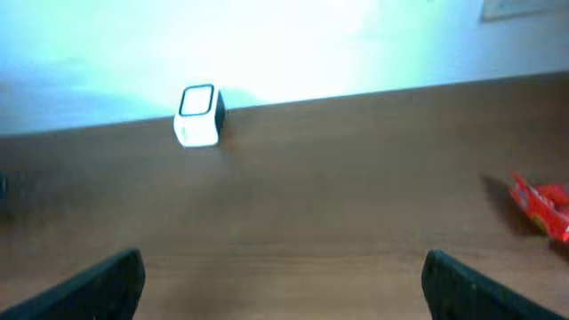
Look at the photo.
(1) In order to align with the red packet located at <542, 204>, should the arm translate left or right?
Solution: right
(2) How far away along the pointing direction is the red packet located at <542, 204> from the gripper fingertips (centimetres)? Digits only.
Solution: 22.8
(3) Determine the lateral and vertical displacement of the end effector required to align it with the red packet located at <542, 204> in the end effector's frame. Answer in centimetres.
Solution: right by 32.1 and down by 12.7
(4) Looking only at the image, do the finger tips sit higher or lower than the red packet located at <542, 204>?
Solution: lower
